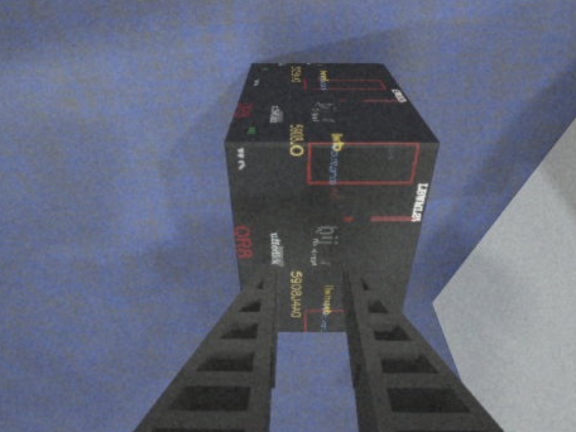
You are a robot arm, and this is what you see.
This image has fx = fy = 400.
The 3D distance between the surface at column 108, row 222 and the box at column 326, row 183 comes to 13.0 centimetres.
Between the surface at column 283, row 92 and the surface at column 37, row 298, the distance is 18.0 centimetres.
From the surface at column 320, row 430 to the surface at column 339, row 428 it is 1.4 centimetres.
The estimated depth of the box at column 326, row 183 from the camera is 9.0 centimetres.
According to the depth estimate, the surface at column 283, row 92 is 11.3 centimetres from the camera.
